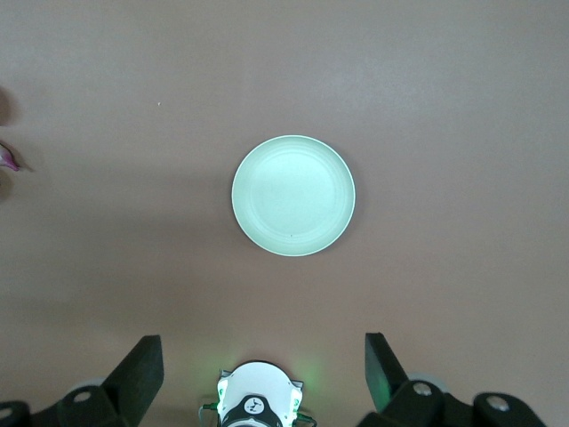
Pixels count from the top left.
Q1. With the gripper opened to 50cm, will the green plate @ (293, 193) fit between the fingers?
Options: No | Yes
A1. Yes

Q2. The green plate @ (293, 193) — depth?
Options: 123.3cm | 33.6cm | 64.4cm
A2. 64.4cm

